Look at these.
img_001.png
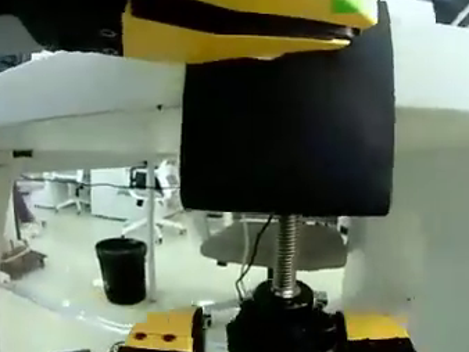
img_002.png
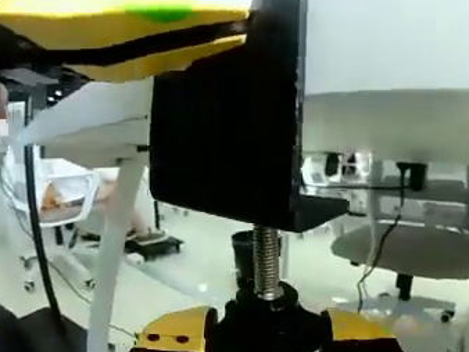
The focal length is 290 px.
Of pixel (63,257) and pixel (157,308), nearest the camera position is pixel (157,308).
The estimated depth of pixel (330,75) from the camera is 2.0in.
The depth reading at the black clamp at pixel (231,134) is 2.4in.
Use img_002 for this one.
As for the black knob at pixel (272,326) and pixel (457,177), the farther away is pixel (457,177).
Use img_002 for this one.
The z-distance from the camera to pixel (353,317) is 3.3in.
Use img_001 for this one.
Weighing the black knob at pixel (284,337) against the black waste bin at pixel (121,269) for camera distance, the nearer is the black knob.
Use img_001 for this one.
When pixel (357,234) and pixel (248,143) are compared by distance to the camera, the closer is pixel (248,143).
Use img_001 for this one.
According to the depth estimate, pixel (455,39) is 2.1in from the camera.
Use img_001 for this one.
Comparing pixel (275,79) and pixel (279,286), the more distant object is pixel (279,286).
